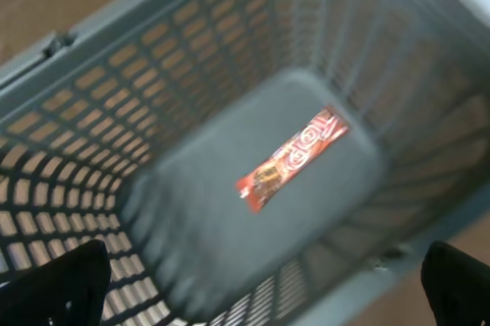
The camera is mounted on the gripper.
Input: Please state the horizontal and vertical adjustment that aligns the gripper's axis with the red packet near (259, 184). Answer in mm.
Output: left by 6mm, down by 184mm
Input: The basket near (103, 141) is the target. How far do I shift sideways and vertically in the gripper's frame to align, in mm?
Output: left by 187mm, down by 96mm
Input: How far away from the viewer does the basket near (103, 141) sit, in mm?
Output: ~386mm
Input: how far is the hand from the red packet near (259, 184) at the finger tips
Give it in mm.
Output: ~369mm
